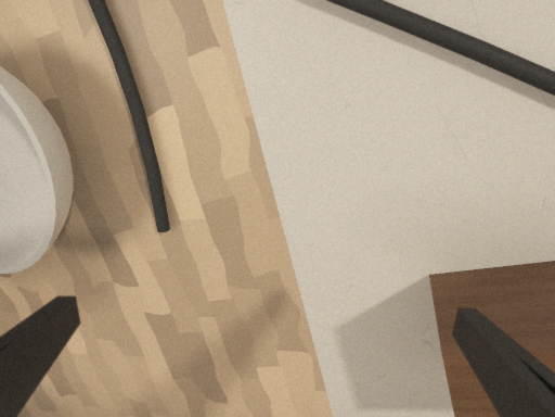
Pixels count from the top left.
(1) How should I move — left/right, up/down — so the gripper aims at the spot at pixel (390, 342) in centimeters? Answer in JSON. Count right and up as positive.
Solution: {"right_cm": 5.3, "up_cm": -6.6}
(2) What is the remaining forward travel for the fingers to reach the cube in centimeters? Answer in JSON.
Solution: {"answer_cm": 3.5}
(3) What forward advance puts the fingertips level with the spot at pixel (532, 293) in centimeters? Answer in JSON.
Solution: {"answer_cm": 3.9}
(4) What left-right shift would put the TCP in line with the spot at pixel (361, 160) in centimeters? Answer in JSON. Count right as positive.
Solution: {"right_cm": 3.4}
(5) how much do we shift the wrist sideways to center the fingers on the cube
Answer in centimeters. Answer in JSON. Positive means right.
Solution: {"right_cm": 7.7}
(6) How far does the spot at pixel (390, 342) lie from the point of view of this shot in centimeters? Answer in JSON.
Solution: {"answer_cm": 16.8}
